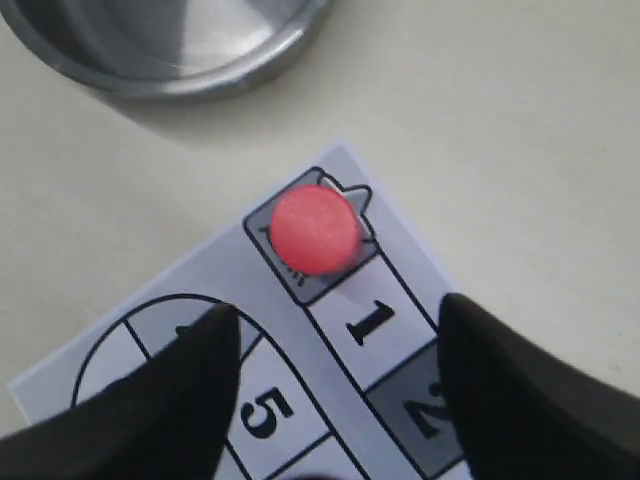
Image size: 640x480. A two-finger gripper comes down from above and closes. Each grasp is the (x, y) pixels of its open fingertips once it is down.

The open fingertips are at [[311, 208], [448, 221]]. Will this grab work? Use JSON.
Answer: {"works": false, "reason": "finger_hits_object"}

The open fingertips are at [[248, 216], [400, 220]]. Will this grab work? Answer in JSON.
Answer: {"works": true}

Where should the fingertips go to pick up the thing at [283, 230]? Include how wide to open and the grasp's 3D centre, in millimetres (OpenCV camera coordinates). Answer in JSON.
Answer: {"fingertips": [[289, 289], [354, 179]], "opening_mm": 56, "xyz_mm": [1, 6, 216]}

